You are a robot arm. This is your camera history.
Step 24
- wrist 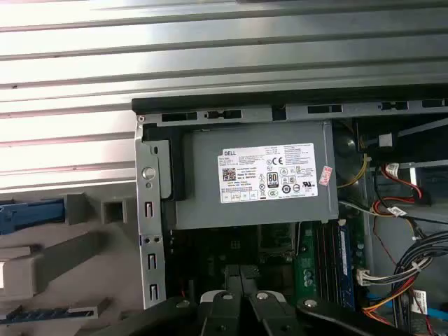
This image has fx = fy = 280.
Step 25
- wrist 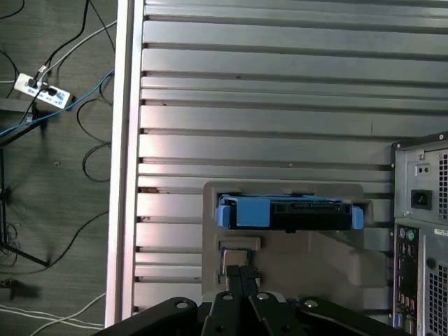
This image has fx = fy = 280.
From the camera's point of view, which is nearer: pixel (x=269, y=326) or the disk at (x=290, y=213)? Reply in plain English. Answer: Looks like pixel (x=269, y=326).
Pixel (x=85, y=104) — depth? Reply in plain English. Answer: Pixel (x=85, y=104) sits about 48.0 inches away.
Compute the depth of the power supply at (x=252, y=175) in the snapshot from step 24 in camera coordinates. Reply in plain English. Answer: I'd estimate 8.7 inches.
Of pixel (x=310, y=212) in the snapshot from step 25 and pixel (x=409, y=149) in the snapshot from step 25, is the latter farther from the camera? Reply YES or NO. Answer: YES
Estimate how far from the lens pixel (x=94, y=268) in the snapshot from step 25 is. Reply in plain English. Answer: About 46.9 inches from the camera.
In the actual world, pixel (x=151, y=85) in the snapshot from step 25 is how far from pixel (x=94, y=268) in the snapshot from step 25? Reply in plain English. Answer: It comes to 42.3 inches.
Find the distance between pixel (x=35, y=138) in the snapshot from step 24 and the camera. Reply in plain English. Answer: Looks like 14.8 inches.
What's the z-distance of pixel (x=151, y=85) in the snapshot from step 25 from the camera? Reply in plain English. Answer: Looks like 15.1 inches.
